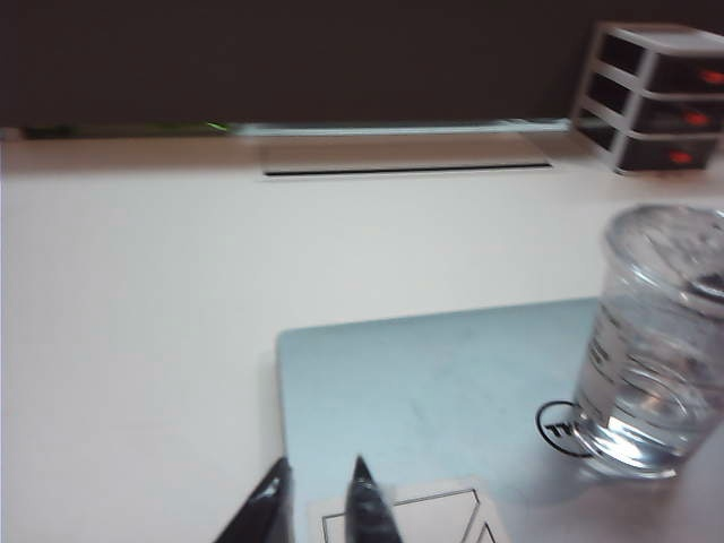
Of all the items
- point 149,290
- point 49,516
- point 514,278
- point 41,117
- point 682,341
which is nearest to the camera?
point 682,341

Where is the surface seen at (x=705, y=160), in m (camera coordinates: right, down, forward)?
(0.425, -0.144, 0.657)

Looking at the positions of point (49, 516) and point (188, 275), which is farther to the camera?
point (188, 275)

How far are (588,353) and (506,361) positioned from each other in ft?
0.247

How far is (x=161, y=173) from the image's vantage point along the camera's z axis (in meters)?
0.589

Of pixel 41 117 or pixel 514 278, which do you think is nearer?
pixel 514 278

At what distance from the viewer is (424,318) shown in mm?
370

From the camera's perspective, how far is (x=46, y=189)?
541 millimetres

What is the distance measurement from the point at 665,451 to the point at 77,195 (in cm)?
55.7

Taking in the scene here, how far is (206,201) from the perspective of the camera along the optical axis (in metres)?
0.539

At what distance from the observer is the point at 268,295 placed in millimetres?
413

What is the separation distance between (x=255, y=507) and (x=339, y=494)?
0.185 metres

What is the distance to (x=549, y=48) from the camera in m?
0.700

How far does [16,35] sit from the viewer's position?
0.577 meters

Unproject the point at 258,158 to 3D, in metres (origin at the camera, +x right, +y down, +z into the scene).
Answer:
(-0.141, -0.142, 0.642)

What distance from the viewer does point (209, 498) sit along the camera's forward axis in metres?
0.267

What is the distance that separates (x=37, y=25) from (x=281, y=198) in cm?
34.1

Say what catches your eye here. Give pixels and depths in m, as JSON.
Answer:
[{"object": "round Dell logo", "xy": [562, 427], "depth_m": 0.294}]
